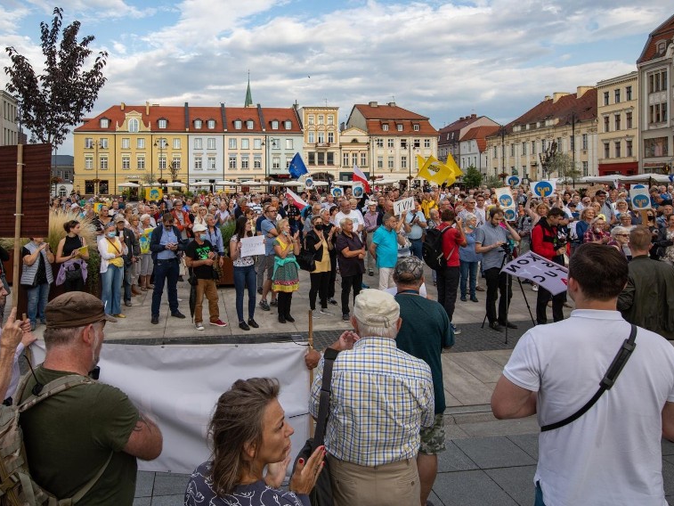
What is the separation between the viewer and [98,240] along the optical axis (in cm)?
1097

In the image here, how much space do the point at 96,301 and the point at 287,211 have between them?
1876cm

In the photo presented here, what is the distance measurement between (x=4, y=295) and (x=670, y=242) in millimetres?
11989

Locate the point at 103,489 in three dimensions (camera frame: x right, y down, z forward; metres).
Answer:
(-0.94, 0.95, 2.53)

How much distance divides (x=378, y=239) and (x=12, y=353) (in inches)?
314

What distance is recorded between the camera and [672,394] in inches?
109

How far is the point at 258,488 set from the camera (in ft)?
7.29

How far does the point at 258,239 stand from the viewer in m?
10.2

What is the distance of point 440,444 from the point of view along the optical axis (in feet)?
13.3

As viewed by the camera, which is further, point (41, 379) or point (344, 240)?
point (344, 240)

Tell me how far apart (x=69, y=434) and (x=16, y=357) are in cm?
136

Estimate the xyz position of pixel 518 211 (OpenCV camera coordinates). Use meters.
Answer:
(4.71, -1.07, 16.55)

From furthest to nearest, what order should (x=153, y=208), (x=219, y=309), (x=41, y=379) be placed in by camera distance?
(x=153, y=208), (x=219, y=309), (x=41, y=379)

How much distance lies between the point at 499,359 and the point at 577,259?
5.75 meters

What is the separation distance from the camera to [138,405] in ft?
15.0

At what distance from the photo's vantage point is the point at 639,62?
58.6m

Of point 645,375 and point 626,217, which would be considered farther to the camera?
point 626,217

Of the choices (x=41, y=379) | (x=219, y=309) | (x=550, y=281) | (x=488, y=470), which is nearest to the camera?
(x=41, y=379)

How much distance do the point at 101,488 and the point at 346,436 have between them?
3.89 ft

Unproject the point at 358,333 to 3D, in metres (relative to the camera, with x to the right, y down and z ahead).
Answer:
(0.12, 0.45, 3.56)

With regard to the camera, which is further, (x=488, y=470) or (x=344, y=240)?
(x=344, y=240)

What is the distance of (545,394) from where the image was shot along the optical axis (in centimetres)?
279

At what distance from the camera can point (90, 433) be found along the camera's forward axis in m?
2.41
